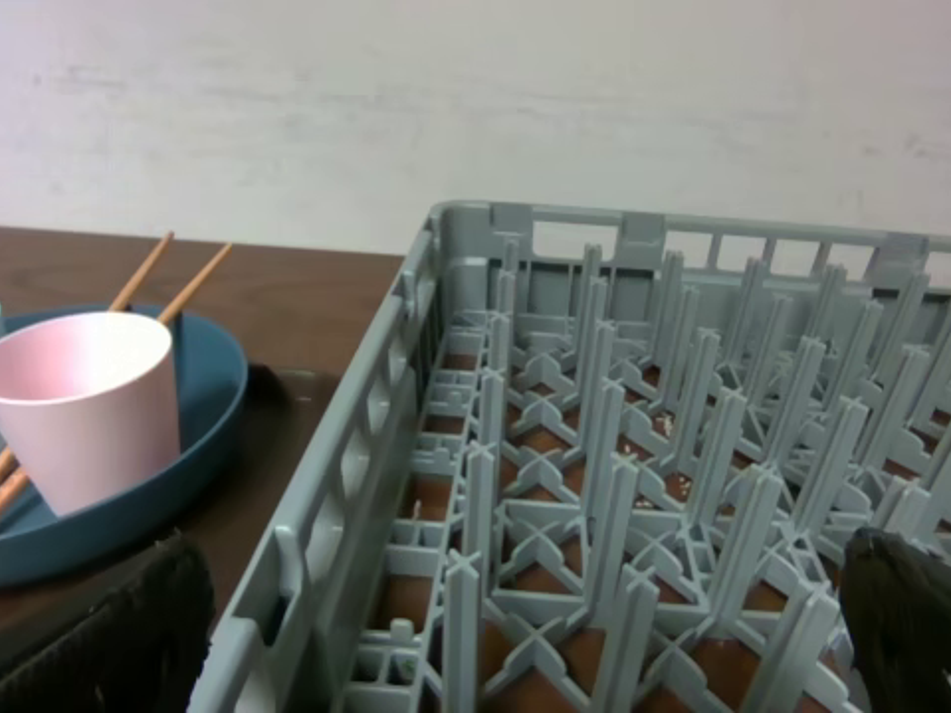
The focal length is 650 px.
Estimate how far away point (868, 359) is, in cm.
46.6
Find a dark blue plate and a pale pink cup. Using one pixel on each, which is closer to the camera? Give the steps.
Dark blue plate: at (34, 545), depth: about 24.9 cm
Pale pink cup: at (70, 379), depth: about 30.2 cm
Compare the depths: 24.9 < 30.2
Answer: dark blue plate
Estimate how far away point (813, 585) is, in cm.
28.1
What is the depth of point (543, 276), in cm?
47.8
